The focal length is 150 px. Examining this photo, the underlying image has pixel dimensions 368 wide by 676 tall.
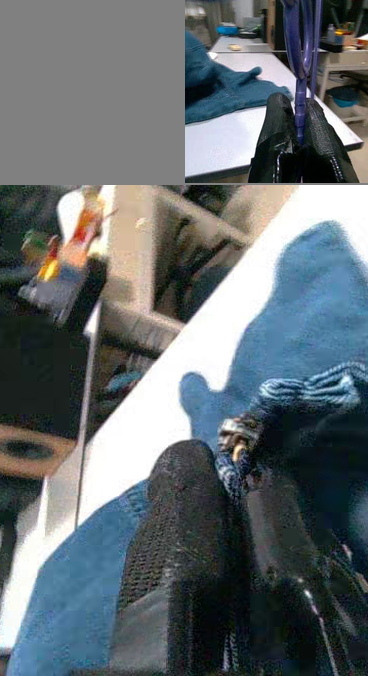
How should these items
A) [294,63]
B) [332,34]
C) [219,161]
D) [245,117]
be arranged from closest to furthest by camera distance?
[294,63], [219,161], [245,117], [332,34]

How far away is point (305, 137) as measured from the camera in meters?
0.066

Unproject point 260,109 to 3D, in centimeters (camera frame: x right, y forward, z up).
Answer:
(-3.5, 33.7, -4.0)

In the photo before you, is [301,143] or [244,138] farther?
[244,138]

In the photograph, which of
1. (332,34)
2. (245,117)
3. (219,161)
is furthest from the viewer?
(332,34)

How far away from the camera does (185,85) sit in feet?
1.013

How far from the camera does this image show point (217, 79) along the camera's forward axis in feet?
1.302

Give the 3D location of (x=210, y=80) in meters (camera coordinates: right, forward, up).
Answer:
(-0.154, 0.365, 0.025)

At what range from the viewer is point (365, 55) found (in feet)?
3.308

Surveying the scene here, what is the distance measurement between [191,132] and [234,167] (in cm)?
10.7

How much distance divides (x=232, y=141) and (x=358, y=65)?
1.034 metres

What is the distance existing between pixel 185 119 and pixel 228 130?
82 mm

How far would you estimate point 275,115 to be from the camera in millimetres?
70

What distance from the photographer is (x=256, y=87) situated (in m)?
0.414

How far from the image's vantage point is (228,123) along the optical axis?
292 millimetres

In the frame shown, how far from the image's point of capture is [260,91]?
1.287 ft

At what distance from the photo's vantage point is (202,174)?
0.657 feet

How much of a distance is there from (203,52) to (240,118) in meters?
0.169

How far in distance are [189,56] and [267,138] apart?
1.008 ft

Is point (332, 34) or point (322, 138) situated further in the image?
point (332, 34)

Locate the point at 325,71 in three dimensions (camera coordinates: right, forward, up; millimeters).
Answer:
(321, 1002, 134)

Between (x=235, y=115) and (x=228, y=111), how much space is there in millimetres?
18

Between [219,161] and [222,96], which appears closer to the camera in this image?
[219,161]
